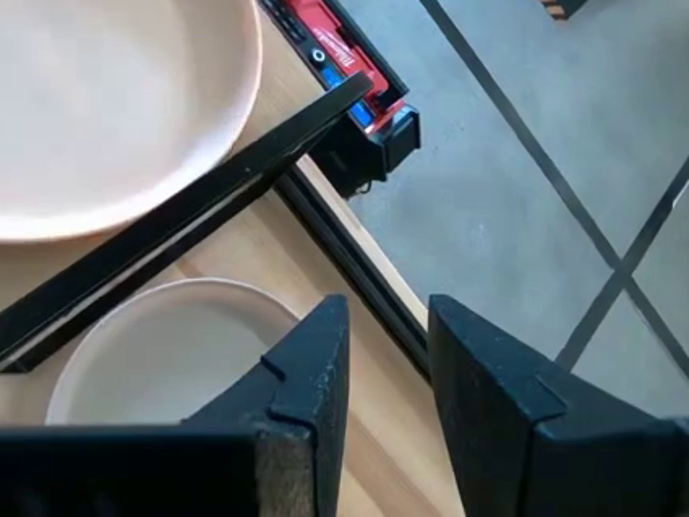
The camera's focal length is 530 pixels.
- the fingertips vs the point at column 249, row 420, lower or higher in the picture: higher
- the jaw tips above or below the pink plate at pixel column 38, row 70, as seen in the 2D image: below
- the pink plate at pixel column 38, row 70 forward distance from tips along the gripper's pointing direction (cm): 13.2
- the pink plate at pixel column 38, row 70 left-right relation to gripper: left
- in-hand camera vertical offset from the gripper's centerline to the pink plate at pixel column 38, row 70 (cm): up 4.0
